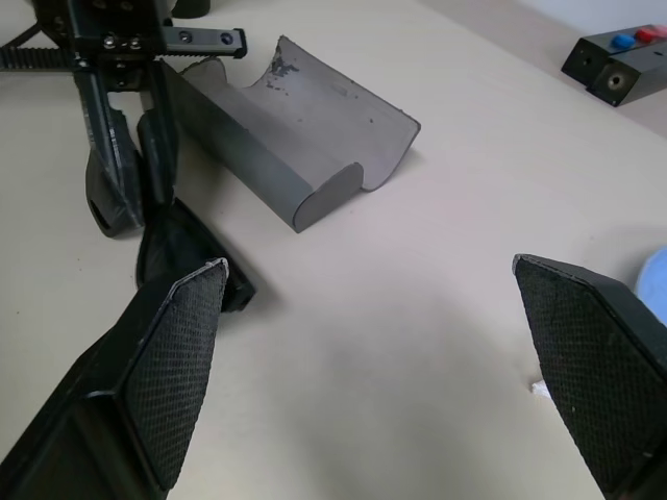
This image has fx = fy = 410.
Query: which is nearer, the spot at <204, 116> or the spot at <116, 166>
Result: The spot at <116, 166>
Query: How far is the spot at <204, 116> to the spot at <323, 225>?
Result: About 0.102 m
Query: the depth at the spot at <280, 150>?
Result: About 0.246 m
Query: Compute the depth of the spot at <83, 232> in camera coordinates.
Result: About 0.223 m
